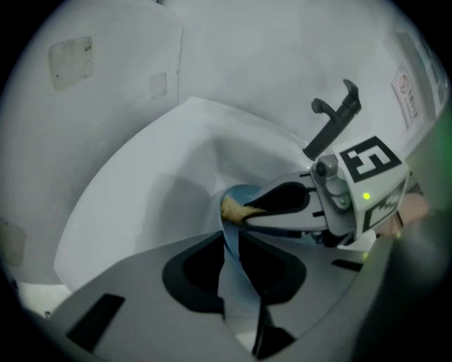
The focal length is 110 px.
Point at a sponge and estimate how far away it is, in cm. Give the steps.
Position in the image: (233, 211)
Endpoints: (236, 223), (243, 206)
Span in pixels = √((243 - 236)² + (223 - 206)²) = 18 px
True span ≈ 2.6 cm
Depth = focal length × true span / span in pixels = 110 × 2.6 / 18 = 15.9 cm
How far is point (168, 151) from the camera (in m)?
0.130
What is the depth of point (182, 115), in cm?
18.7
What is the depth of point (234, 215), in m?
0.145
